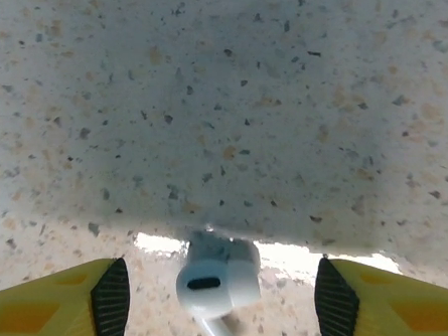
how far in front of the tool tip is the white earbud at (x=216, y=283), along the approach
Something like 0.9 cm.
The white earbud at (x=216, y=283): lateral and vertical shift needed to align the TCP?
0.1 cm left and 1.1 cm down, then it's aligned.
